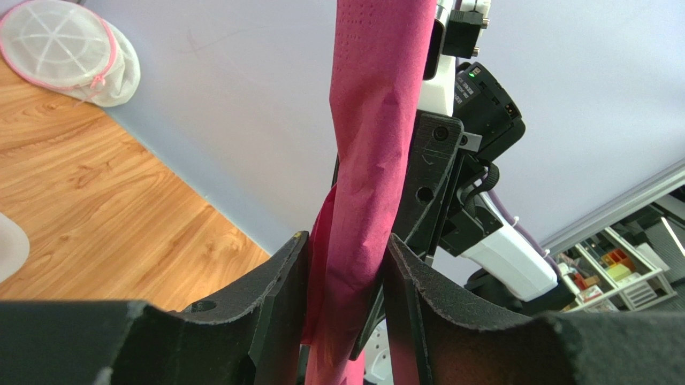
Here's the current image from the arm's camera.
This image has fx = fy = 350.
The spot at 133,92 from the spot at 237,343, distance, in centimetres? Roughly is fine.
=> 77
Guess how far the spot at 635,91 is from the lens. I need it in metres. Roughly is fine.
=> 0.62
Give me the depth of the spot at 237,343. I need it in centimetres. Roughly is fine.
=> 5
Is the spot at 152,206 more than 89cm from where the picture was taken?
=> Nope
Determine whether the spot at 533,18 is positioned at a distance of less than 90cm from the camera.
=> Yep
